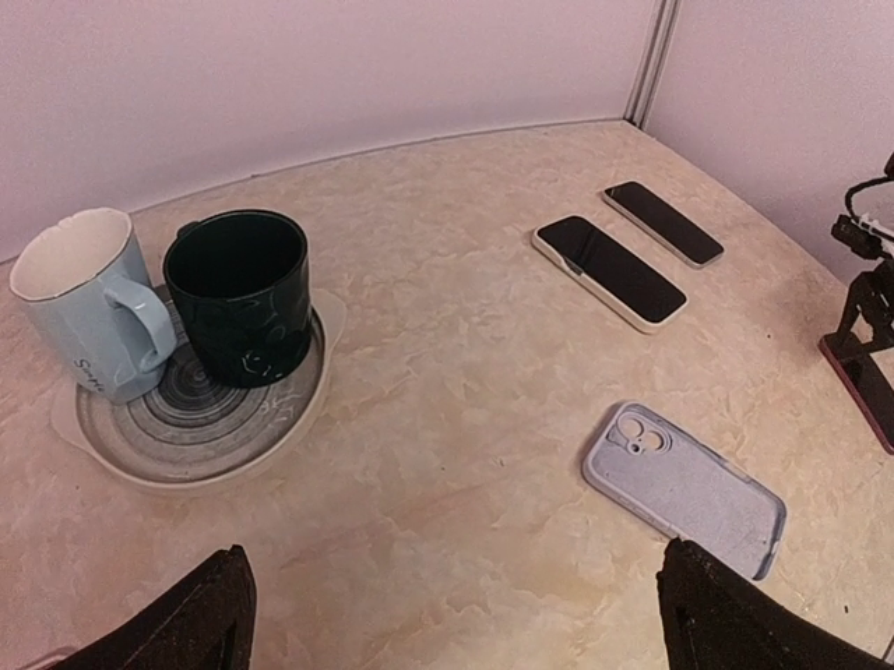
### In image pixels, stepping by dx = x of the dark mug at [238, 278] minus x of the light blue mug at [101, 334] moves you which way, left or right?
right

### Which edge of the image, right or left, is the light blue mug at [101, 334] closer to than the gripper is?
left

